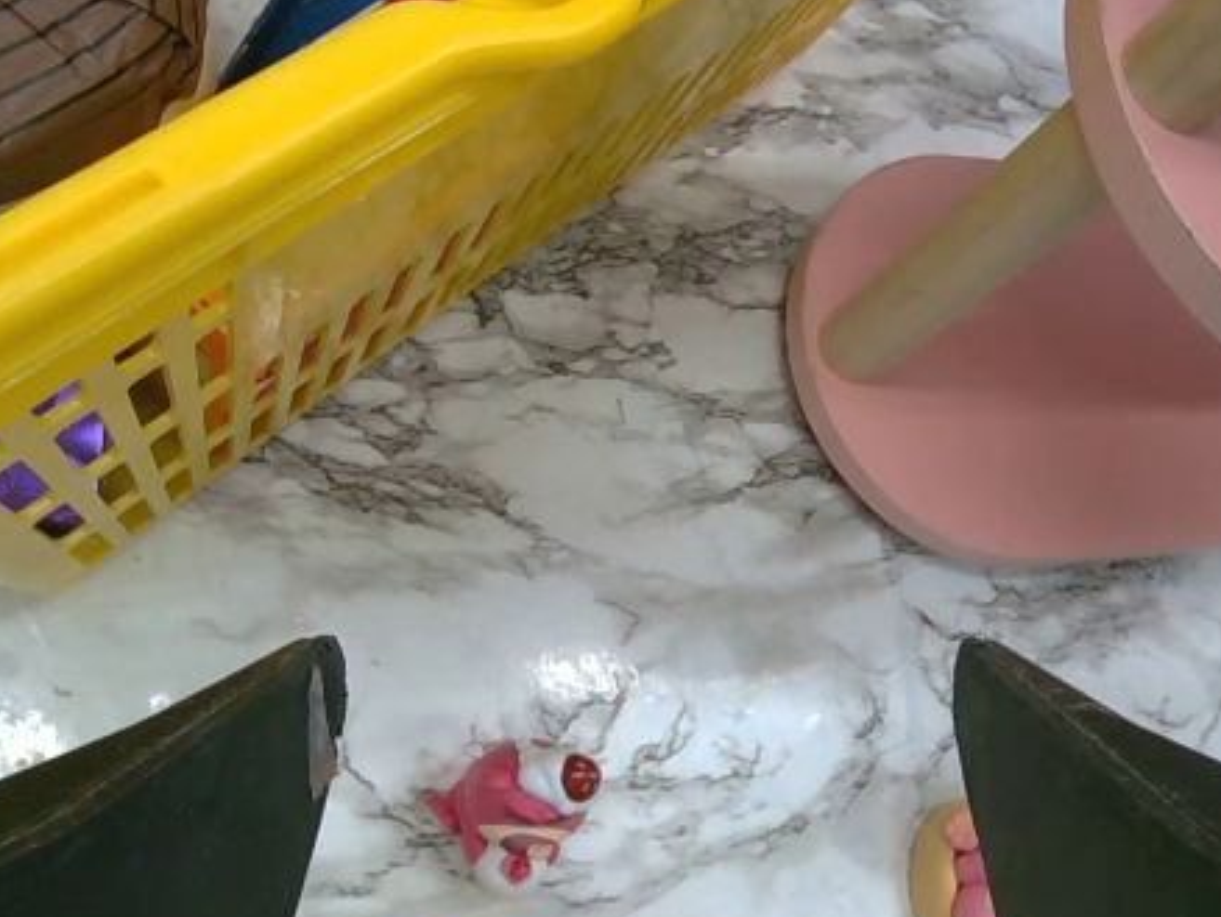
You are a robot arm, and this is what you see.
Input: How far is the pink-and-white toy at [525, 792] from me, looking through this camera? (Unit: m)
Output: Estimated at 0.309 m.
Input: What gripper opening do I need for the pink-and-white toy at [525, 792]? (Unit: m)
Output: Just about 0.035 m.
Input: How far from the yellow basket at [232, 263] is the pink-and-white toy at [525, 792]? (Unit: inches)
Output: I'd say 7.8 in.
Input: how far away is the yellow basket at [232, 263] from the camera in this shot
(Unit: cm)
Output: It's 14.8 cm away.
